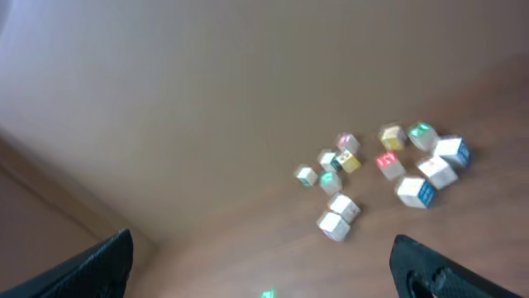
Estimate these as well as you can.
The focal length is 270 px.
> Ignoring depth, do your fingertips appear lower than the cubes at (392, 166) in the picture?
yes
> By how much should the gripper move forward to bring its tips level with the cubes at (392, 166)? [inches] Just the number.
12.5
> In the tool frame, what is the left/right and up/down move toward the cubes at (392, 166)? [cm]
right by 21.2; down by 13.9
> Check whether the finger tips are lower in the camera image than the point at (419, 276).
no
